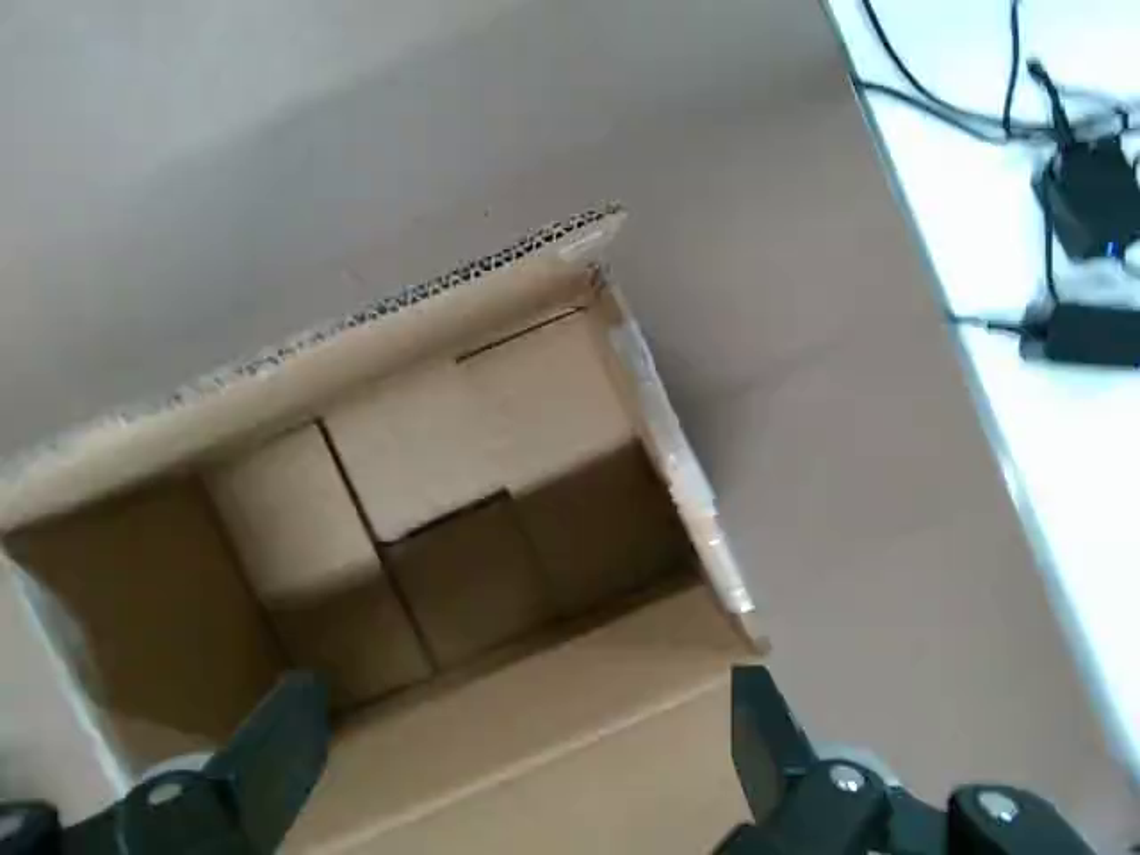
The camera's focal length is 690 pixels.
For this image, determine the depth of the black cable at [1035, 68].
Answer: The z-distance from the camera to the black cable at [1035, 68] is 54.5 cm.
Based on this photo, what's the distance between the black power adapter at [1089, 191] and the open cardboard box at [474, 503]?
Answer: The distance separating the black power adapter at [1089, 191] and the open cardboard box at [474, 503] is roughly 54.7 cm.
